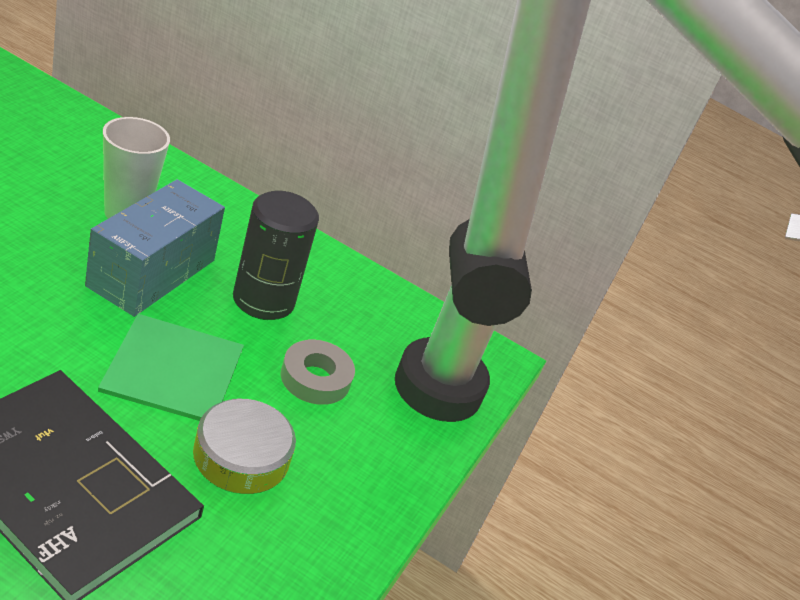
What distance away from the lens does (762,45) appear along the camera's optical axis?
66.0cm

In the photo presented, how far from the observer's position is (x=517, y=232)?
2.795ft

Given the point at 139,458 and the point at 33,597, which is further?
the point at 139,458

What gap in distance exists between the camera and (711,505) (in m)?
1.918

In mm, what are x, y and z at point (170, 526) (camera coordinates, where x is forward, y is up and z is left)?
(777, -178, 180)

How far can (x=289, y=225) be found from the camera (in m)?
0.942

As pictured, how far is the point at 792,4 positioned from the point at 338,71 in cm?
245.1

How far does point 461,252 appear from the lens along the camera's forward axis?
0.889 meters

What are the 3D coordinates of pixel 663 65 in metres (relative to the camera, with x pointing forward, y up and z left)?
(1.086, 0.257, -0.289)

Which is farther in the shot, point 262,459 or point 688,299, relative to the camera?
point 688,299

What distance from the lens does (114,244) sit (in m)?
0.929

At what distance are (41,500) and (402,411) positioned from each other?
350 mm

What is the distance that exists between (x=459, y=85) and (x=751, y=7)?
580 mm

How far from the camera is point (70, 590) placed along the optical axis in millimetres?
713

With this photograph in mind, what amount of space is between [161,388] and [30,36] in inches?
76.68

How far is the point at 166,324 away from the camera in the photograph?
37.89 inches

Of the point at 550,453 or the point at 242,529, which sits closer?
the point at 242,529
